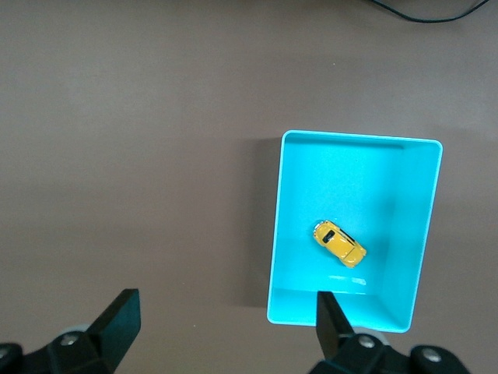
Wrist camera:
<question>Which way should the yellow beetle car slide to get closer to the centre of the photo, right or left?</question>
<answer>left</answer>
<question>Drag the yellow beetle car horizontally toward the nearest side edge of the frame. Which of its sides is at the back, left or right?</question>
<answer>left</answer>
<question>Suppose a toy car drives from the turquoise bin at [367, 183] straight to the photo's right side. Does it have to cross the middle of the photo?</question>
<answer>no</answer>
